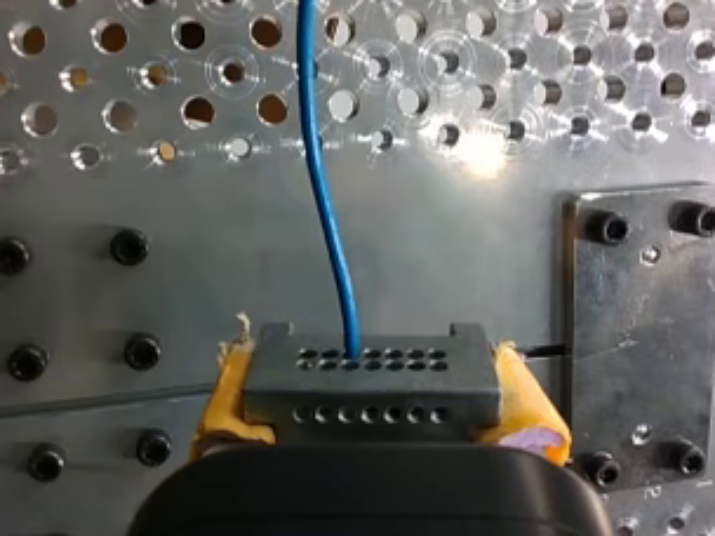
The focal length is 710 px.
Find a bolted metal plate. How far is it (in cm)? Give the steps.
Pixel: (643, 271)
Edges: (644, 191), (644, 483)
Span in pixels = 483 − 191 = 292 px
Real span ≈ 9.8 cm
Distance = focal length × real span ÷ span in pixels = 710 × 9.8 ÷ 292 = 23.8 cm
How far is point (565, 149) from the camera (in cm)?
21.2
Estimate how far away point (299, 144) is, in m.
0.198
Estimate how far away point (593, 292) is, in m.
0.219
